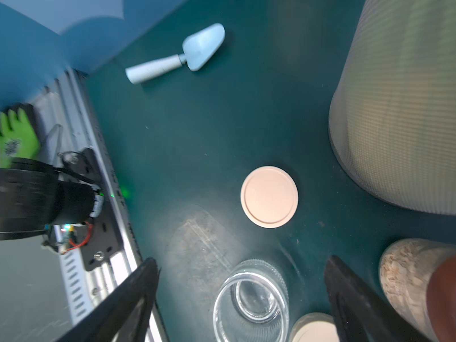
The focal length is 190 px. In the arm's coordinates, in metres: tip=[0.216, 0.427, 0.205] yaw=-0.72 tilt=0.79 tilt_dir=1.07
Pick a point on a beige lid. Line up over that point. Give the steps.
Beige lid: at (268, 196)
Spot straight below the gripper: (265, 240)
Offset right in the image ~ 0.007 m
Offset up in the image ~ 0.056 m
Image right, in the arm's axes = (cos(yaw), sin(yaw)) = (cos(-0.72), sin(-0.72)) = (0.752, -0.659)
Image up, in the arm's axes = (-sin(yaw), cos(yaw)) = (0.659, 0.752)
Move = offset right * image right + offset up * image up = 0.007 * (0.752, -0.659) + 0.056 * (0.659, 0.752) = (0.042, 0.037) m
Goal = tip + move = (0.216, 0.427) + (0.042, 0.037) = (0.258, 0.464) m
Length of the move = sqrt(0.042**2 + 0.037**2) = 0.056 m
Lined up before the move (within 0.02 m)? 0.056 >= 0.02, so no
